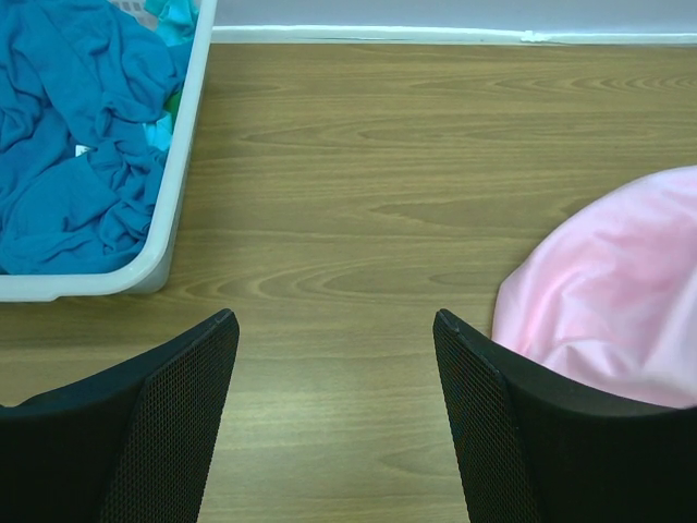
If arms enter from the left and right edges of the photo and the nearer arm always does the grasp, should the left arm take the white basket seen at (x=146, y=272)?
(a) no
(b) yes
(b)
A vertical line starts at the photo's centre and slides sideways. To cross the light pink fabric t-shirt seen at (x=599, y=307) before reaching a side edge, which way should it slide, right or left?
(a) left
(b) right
(b)
